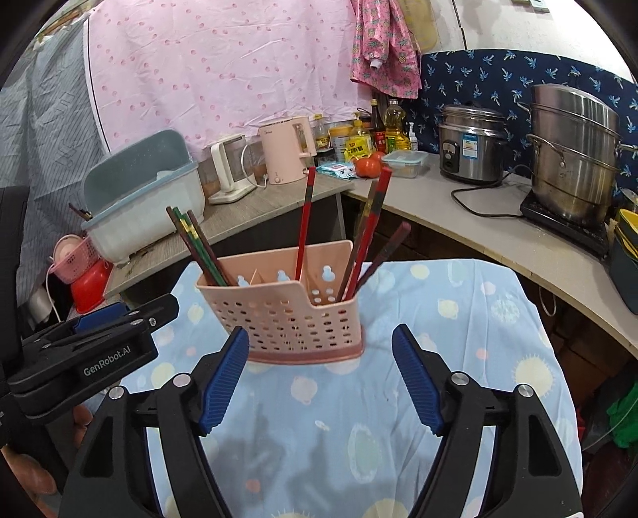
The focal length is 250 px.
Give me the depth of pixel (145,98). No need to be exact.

Around 54 centimeters.

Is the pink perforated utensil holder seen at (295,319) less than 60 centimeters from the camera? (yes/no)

Yes.

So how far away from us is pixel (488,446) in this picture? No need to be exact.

Around 17 centimeters.

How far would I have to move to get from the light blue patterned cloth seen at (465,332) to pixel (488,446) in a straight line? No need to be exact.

Around 17 centimeters.

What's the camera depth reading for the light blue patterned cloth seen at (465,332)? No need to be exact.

Around 30 centimeters.

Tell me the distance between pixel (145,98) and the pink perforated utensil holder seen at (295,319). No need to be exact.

Around 92 centimeters.

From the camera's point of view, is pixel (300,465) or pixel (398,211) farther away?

Pixel (398,211).

